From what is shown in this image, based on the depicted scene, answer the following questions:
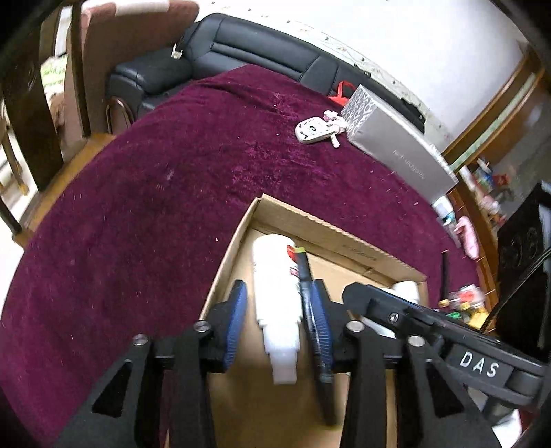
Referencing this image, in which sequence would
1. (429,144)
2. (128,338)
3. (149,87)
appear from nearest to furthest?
(128,338)
(429,144)
(149,87)

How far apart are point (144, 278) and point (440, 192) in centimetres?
56.5

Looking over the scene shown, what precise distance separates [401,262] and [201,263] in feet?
0.561

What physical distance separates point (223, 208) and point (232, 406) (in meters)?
0.145

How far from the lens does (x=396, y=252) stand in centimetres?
25.1

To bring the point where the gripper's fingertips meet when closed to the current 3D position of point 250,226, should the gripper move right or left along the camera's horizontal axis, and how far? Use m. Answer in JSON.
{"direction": "left", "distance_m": 0.020}

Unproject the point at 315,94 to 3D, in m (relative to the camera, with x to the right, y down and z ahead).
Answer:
(0.095, -0.336, 0.427)

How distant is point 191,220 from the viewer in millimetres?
148

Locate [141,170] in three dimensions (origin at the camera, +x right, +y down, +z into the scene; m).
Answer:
(-0.112, -0.052, 0.144)

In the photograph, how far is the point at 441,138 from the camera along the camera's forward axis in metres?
1.289

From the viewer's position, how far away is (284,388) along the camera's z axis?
0.110m

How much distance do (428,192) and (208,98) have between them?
0.487 metres

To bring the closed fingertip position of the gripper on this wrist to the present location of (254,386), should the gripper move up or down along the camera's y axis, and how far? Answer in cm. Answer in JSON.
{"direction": "down", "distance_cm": 6.0}

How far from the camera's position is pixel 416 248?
0.930 ft

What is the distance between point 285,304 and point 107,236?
0.124 meters

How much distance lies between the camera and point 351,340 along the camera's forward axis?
68 millimetres

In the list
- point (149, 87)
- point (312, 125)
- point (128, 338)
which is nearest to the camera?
point (128, 338)

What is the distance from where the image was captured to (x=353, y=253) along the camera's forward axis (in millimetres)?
169

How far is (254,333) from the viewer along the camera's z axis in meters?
0.123

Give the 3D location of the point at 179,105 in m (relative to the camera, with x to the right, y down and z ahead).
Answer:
(-0.119, -0.158, 0.206)

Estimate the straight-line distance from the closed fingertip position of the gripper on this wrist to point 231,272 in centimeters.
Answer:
3.4

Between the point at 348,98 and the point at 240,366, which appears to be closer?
the point at 240,366

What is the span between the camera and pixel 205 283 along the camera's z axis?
131mm

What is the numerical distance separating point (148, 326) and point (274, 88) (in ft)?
1.399

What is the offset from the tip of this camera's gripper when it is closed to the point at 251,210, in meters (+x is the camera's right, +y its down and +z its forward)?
(-0.016, -0.049, 0.006)

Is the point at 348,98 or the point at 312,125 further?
the point at 348,98

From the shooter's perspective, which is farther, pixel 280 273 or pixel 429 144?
pixel 429 144
